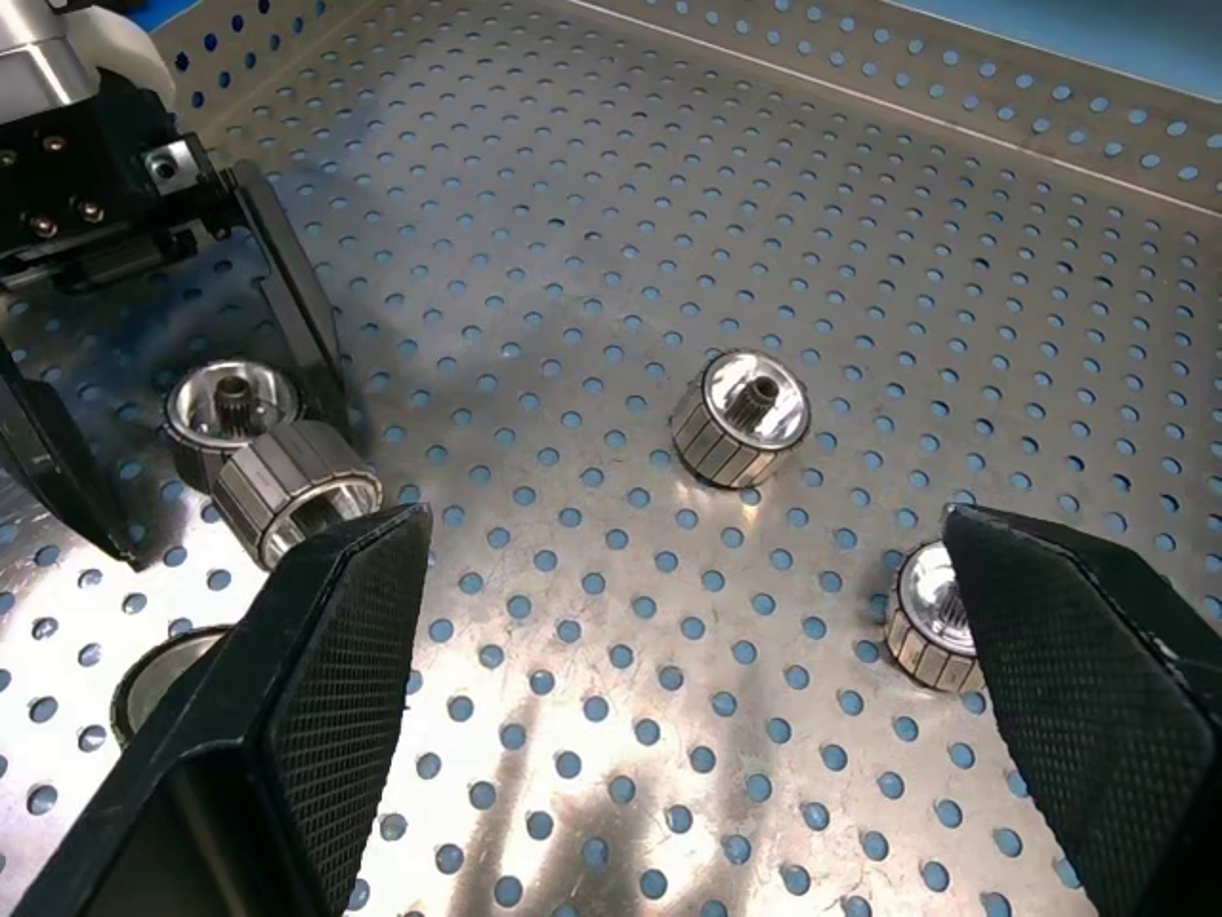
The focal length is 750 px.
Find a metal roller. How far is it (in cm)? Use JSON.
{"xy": [739, 419], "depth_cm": 21.2}
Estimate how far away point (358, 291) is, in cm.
25.4
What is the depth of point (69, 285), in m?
0.209
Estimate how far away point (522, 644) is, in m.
0.197
